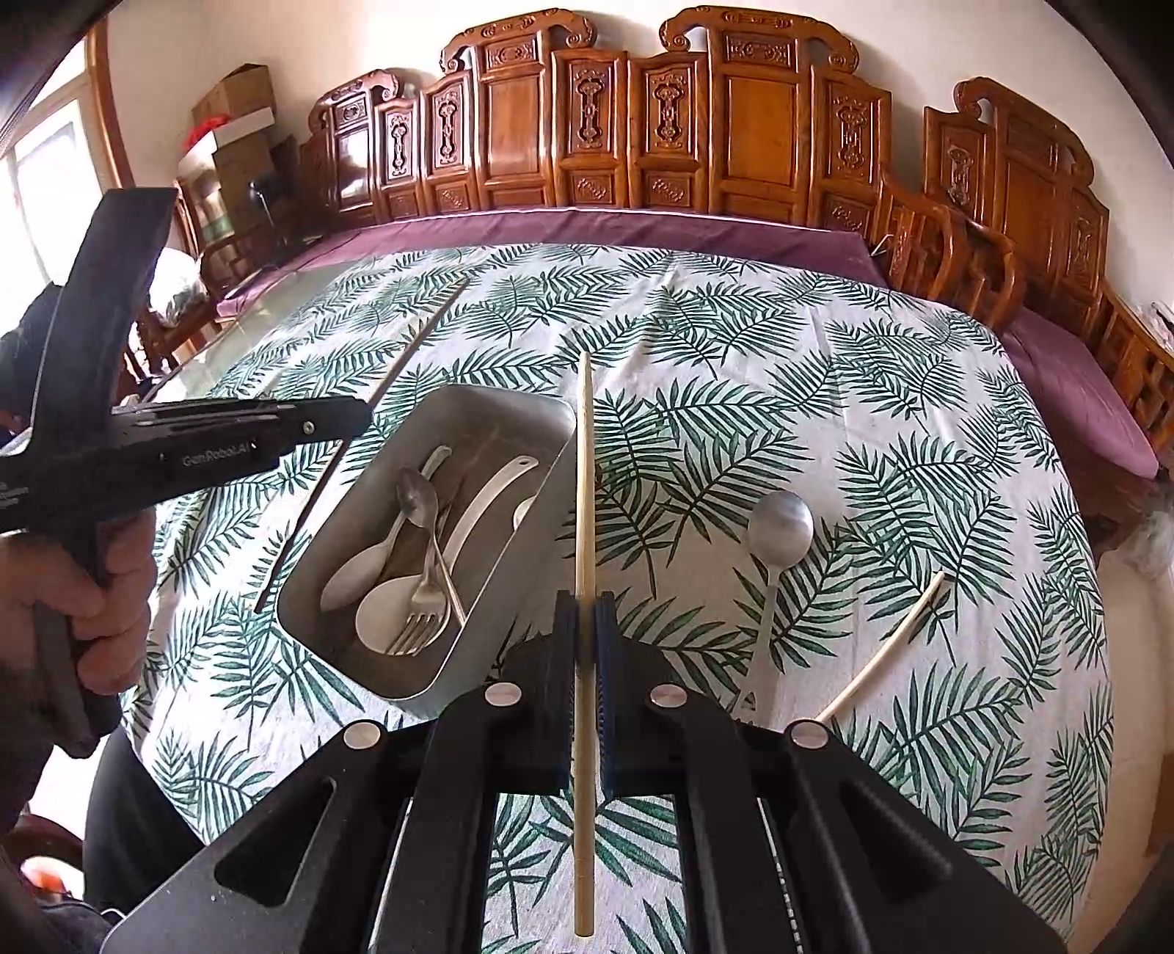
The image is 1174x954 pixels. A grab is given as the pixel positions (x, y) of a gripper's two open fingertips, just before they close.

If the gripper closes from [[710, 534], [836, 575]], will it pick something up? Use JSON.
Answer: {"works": false, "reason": "slips"}

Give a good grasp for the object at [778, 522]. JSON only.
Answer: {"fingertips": [[735, 509], [824, 551]]}

